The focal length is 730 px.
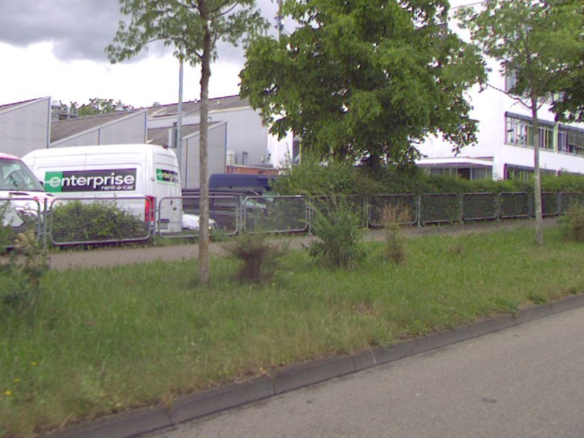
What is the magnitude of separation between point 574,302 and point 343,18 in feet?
37.4

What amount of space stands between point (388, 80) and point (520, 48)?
612cm

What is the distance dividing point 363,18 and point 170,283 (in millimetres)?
15728

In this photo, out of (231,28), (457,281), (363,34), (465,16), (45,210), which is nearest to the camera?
(231,28)

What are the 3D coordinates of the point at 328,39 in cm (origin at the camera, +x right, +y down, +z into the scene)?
(92, -454, 1964)

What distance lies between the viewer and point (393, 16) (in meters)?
21.3

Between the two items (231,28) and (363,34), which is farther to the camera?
(363,34)

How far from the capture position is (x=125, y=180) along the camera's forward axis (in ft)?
55.4

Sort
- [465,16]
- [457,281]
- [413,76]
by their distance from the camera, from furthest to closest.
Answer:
[413,76] → [465,16] → [457,281]

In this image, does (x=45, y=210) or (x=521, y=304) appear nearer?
(x=521, y=304)

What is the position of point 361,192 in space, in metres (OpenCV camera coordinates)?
(1.66, -0.66, 19.44)

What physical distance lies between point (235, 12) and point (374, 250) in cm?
500

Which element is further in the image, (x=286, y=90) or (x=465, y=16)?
(x=286, y=90)

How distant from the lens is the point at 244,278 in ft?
26.8

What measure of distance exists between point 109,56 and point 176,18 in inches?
53.8

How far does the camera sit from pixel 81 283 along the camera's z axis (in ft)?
23.8

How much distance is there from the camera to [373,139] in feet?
66.9

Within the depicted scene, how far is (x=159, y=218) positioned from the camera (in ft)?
45.6

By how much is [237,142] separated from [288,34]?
52.8 m

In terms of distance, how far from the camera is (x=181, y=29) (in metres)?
7.44

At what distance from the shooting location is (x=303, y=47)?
21145 mm

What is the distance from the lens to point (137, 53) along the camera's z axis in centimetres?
834

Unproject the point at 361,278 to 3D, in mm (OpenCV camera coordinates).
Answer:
(764, 668, 9045)
